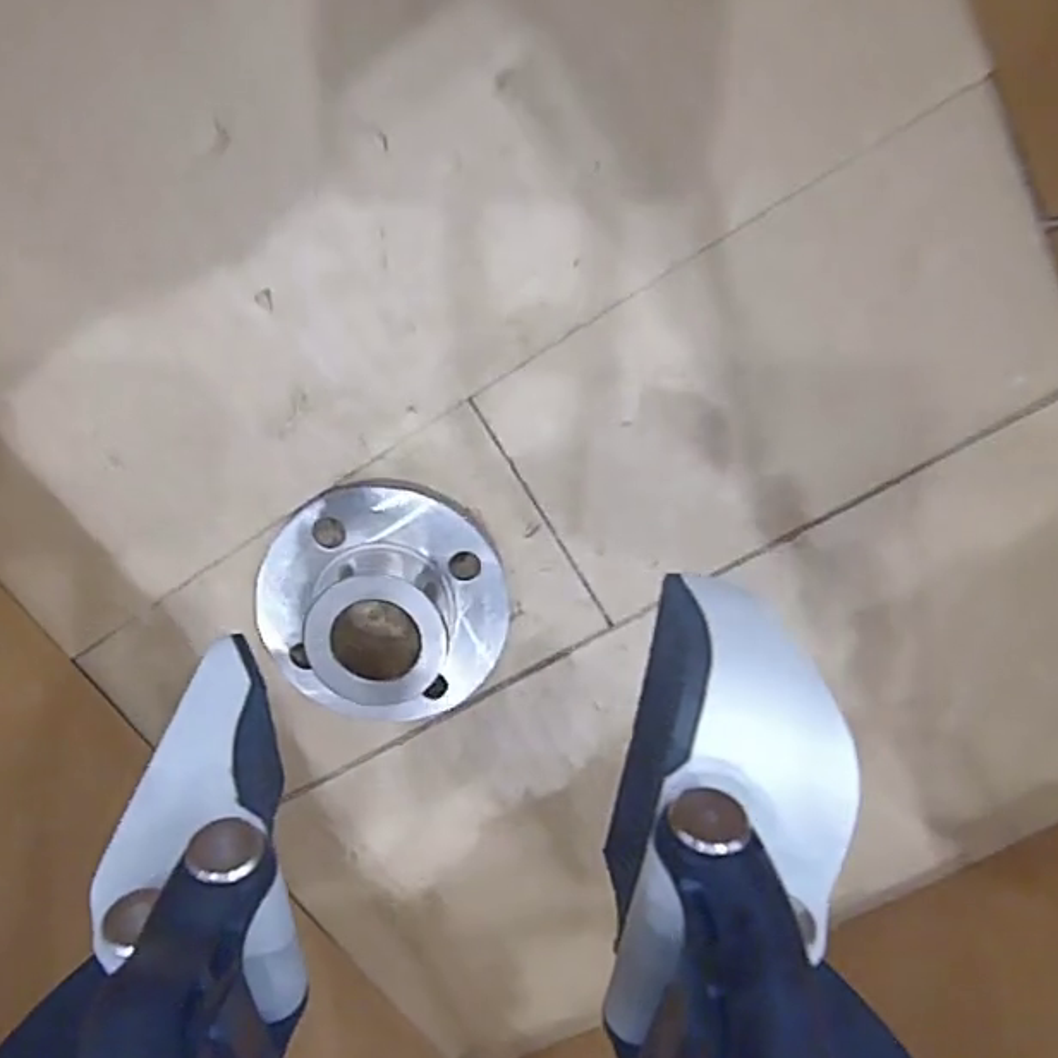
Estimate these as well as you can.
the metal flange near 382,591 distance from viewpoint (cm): 17.9
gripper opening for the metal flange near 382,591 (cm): 5.9
